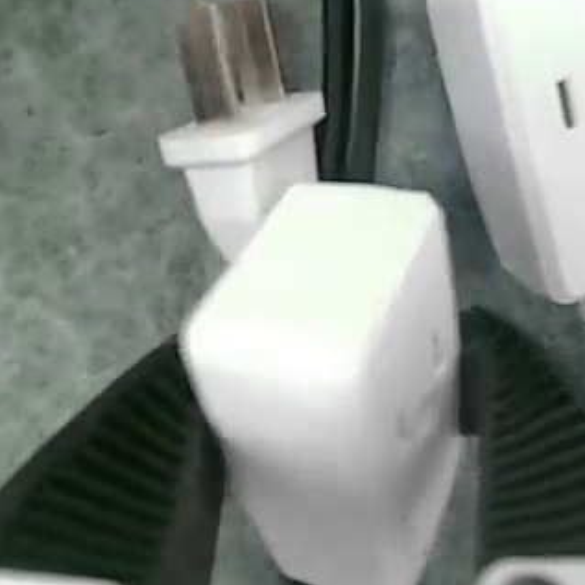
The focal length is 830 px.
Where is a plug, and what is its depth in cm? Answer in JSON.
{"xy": [322, 320], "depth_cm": 9.7}
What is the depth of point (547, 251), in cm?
11.5
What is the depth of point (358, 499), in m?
0.106
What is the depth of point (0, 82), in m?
0.108
